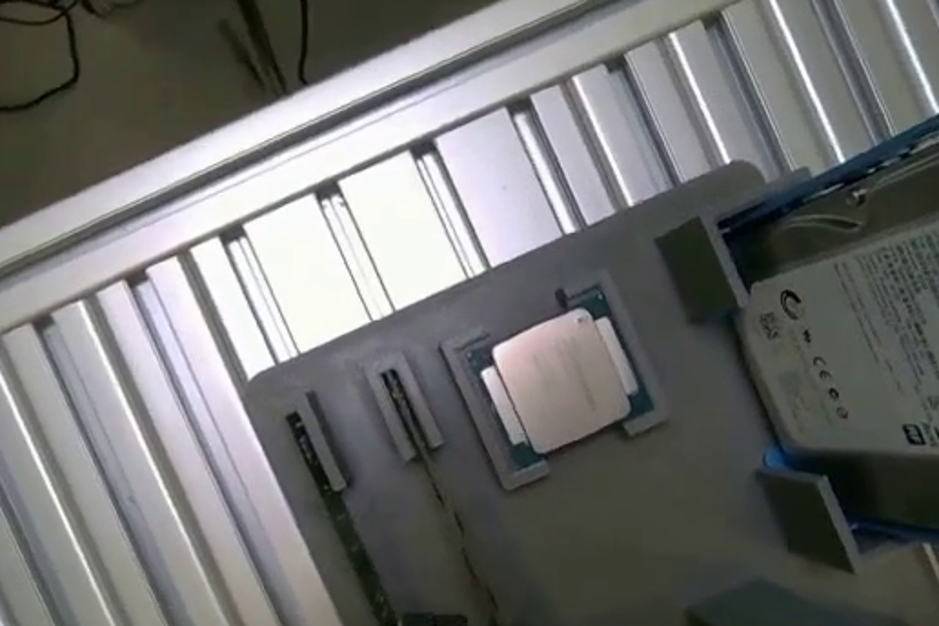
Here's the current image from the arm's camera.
<question>Based on the image, is the processor chip more than 3.5 inches across? (Y/N)</question>
<answer>N</answer>
<question>In terms of the image's left and right, which way does the silver hard drive go to reach the grey tray at pixel (x=615, y=555)?</question>
<answer>left</answer>
<question>For the processor chip, the stationary target, which direction must the silver hard drive be moved horizontally in the image?</question>
<answer>left</answer>
<question>To get the grey tray at pixel (x=615, y=555) onto the processor chip, is the required image direction down or up?</question>
<answer>up</answer>
<question>Which way in the image, up or down, should the robot move the grey tray at pixel (x=615, y=555) to put it at the silver hard drive?</question>
<answer>up</answer>
